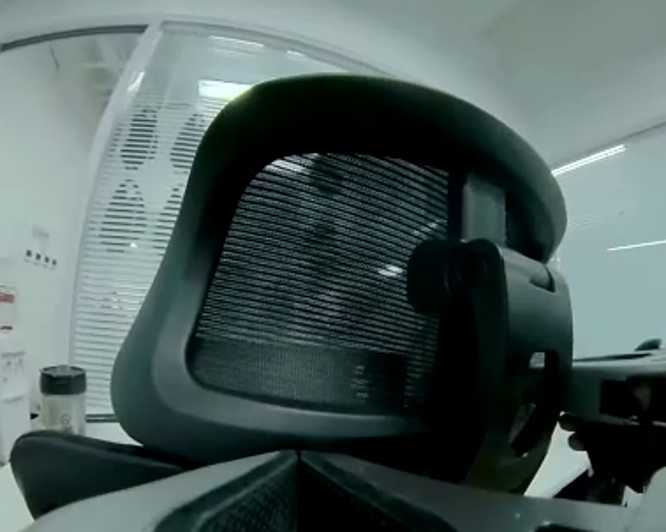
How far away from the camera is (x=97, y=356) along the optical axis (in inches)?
24.47

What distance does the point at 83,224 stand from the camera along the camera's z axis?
665 millimetres

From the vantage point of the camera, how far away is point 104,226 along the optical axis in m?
0.724

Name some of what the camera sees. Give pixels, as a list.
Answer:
- backrest [330, 296]

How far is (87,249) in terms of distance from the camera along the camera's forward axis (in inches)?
26.46

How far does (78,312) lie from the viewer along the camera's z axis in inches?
24.45

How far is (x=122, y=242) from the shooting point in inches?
29.14

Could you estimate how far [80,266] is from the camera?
63.9cm

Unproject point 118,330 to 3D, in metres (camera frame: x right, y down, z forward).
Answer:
(-0.686, 0.181, 0.675)

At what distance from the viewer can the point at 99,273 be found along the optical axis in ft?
2.251
